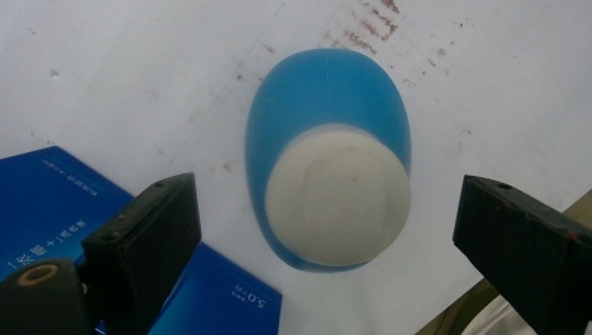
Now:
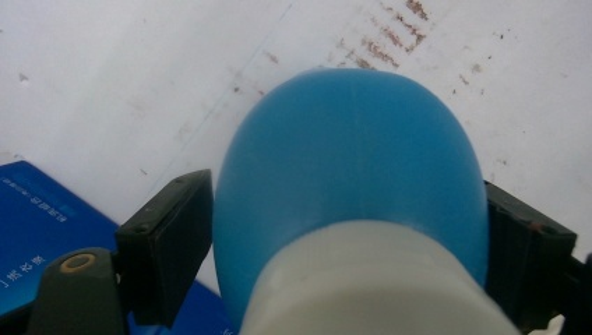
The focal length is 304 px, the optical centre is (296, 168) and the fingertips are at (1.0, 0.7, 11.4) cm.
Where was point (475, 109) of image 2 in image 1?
[442, 87]
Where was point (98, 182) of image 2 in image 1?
[121, 162]
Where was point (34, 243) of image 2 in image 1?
[74, 212]
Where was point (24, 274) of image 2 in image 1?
[72, 234]
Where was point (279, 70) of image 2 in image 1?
[276, 59]
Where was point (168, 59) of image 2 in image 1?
[179, 52]
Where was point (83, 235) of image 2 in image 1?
[112, 207]
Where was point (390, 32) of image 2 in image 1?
[367, 24]
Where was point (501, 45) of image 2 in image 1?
[461, 32]
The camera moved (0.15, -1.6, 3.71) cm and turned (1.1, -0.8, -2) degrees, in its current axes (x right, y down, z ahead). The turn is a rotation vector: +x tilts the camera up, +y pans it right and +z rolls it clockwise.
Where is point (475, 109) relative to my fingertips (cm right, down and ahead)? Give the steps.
In image 1: (442, 87)
Lens distortion: small
Without the rotation = (442, 87) rotated by (-1.1, 0.8, 2) degrees = (449, 98)
Disparity in x = 449 - 475 = -26 px
Pixels from centre = 449 - 296 = 153 px
Depth = (focal length · move right - pixels from centre · move ahead) / disparity = (304 · 0.15 - 153 · 3.71) / (-26) = (45.6 - 567.63) / (-26) = -522.03 / (-26) = 20.1 cm
Right of the camera ≈ 12.0 cm
Down from the camera ≈ -3.9 cm
From the fingertips = (right, down, depth) - fingertips = (12.0, -3.9, 20.1) - (1.0, 0.7, 11.4) = (11.0, -4.6, 8.7) cm
Would closing now pinch that exact spot? no
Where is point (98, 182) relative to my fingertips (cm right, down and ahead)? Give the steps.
In image 1: (121, 162)
Lens distortion: small
Without the rotation = (121, 162) rotated by (-1.1, 0.8, 2) degrees = (127, 162)
Disparity in x = 127 - 98 = 29 px
Pixels from centre = 127 - 296 = -169 px
Depth = (focal length · move right - pixels from centre · move ahead) / disparity = (304 · 0.15 - (-169) · 3.71) / 29 = (45.6 - (-626.99)) / 29 = 672.59 / 29 = 23.2 cm
Right of the camera = (x - centre x) · depth / focal length = (98 - 296) · 23.2 / 304 = -15.1 cm
Down from the camera = (y - centre y) · depth / focal length = (182 - 168) · 23.2 / 304 = 1.1 cm
From the fingertips = (right, down, depth) - fingertips = (-15.1, 1.1, 23.2) - (1.0, 0.7, 11.4) = (-16.1, 0.4, 11.8) cm
Would closing now pinch that exact spot? no
